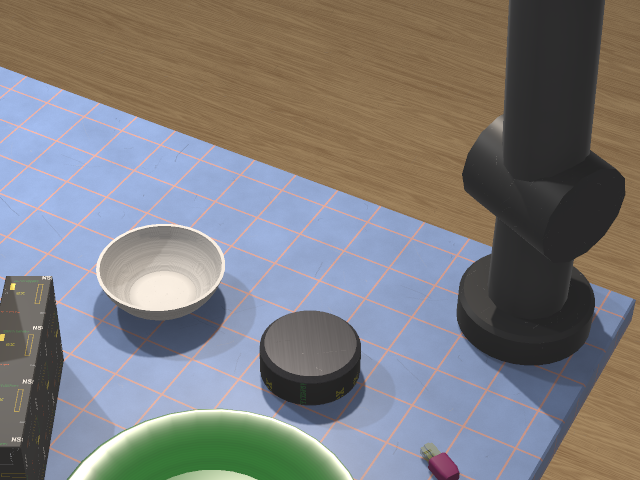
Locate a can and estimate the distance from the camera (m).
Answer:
[310, 357], 1.253 m

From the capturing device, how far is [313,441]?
120.6 cm

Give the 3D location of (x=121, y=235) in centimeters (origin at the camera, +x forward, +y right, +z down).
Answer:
(135.8, -17.8, -0.4)

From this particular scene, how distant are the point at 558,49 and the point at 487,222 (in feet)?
5.647

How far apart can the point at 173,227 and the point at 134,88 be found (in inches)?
70.03

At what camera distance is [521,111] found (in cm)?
115.1

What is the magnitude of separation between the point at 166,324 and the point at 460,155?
169.7cm

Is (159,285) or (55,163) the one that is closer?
(159,285)

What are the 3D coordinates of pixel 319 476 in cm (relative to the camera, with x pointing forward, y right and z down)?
(118.6, 0.0, 18.5)

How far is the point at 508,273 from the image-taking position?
4.160 ft

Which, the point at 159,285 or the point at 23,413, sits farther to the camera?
the point at 159,285

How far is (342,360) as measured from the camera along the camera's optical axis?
1.251 meters

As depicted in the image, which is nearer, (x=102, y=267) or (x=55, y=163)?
(x=102, y=267)

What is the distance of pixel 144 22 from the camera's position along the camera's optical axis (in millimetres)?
3286

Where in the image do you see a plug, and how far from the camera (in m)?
(439, 463), 1.198 m

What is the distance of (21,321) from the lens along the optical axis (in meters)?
1.188

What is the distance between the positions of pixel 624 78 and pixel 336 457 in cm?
212.4

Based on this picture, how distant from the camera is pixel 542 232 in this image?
1186 millimetres

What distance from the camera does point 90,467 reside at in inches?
46.63
